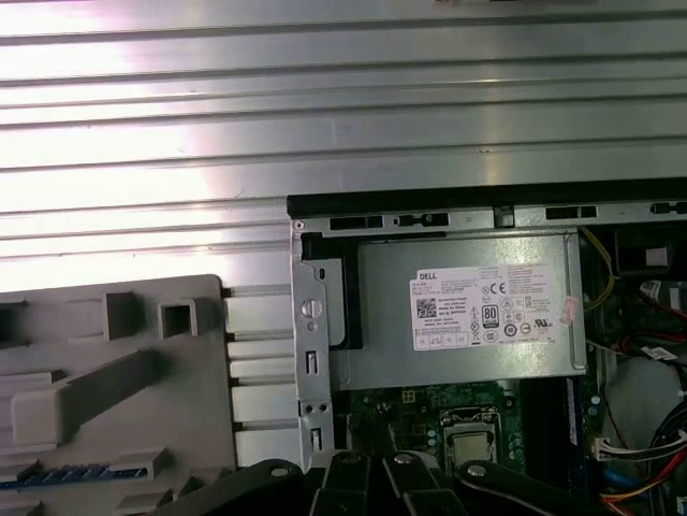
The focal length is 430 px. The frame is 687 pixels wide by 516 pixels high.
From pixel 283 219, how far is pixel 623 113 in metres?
0.330

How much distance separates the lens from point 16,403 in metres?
0.231

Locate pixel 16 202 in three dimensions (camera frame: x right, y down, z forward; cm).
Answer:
(-29.4, -5.5, 37.9)

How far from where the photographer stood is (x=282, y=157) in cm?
38.5

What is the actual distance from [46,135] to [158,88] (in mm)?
110

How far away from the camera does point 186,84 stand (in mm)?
385

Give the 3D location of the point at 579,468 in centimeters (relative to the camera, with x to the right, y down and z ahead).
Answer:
(19.3, 16.6, 34.2)

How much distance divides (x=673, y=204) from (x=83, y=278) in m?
0.437

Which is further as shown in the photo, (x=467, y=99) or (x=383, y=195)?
(x=467, y=99)

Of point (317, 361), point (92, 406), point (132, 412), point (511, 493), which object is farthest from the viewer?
point (132, 412)

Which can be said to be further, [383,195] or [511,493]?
[383,195]

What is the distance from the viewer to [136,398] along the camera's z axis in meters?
0.369

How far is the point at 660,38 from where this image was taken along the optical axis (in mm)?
394

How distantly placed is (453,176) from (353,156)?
0.093 m

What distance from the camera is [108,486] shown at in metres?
0.366

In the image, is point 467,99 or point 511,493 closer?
point 511,493

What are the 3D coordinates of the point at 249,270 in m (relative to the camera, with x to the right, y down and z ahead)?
(-0.083, 0.006, 0.381)

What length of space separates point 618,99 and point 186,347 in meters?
0.455

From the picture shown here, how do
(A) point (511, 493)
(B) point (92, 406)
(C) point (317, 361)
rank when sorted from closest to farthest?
(A) point (511, 493) → (C) point (317, 361) → (B) point (92, 406)

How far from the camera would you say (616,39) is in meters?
0.393

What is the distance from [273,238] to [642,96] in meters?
0.367

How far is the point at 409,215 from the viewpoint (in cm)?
21.6

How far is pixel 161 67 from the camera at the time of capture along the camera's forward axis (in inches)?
15.15
